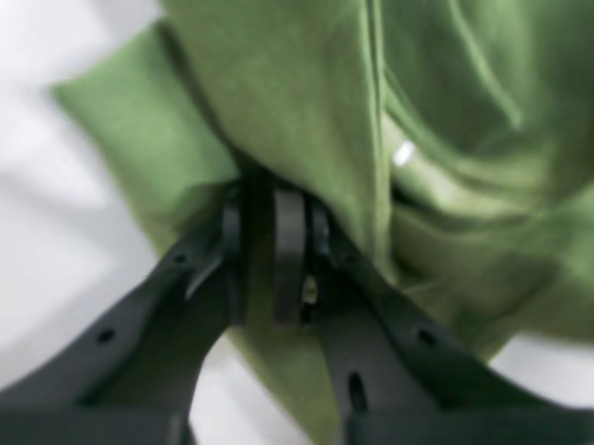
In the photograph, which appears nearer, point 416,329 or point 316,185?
point 416,329

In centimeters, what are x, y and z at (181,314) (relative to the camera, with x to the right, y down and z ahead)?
(-2.6, 2.1, 7.3)

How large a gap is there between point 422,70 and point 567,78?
65mm

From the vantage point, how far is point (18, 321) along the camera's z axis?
0.110m

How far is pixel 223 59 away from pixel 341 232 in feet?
0.214

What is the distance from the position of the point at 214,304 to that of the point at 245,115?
0.198 feet

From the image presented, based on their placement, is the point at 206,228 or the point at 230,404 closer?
the point at 206,228

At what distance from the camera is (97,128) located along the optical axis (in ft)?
0.336

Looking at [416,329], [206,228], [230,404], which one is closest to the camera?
[416,329]

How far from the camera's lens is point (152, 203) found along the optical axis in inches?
4.22

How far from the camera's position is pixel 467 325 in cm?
14.8

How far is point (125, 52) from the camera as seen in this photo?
0.343 ft

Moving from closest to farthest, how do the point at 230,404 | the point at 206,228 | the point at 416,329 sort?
the point at 416,329 < the point at 206,228 < the point at 230,404

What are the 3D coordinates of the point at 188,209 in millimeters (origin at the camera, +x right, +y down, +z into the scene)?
(-36, -4, 110)

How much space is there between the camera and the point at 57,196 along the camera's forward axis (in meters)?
0.110

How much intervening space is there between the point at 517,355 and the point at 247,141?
0.170 m

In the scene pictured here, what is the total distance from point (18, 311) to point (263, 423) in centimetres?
10.5

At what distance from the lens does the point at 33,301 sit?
11.0cm

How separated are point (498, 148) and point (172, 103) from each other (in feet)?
0.415

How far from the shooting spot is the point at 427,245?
0.132m

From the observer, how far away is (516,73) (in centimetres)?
13.8

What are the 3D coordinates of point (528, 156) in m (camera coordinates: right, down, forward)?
(0.094, -0.027, 0.145)

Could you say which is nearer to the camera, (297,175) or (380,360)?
(380,360)
